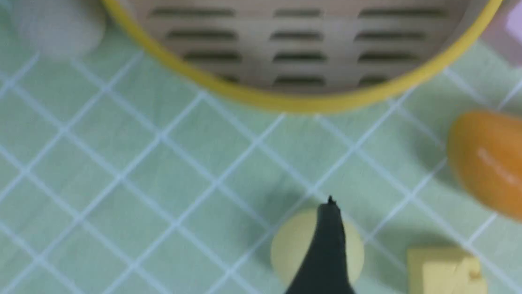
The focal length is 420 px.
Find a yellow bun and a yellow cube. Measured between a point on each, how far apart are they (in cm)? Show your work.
Yellow bun: pixel (291, 240), depth ≈ 24.7 cm
Yellow cube: pixel (444, 268), depth ≈ 24.4 cm
Offset across the image ≈ 8.8 cm
Depth offset = 24.7 - 24.4 = 0.3 cm
Total distance = √(offset across the image² + depth offset²) = √(8.8² + 0.3²) = 8.8 cm
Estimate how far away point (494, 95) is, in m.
0.278
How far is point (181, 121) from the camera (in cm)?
28.1
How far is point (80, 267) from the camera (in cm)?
28.2
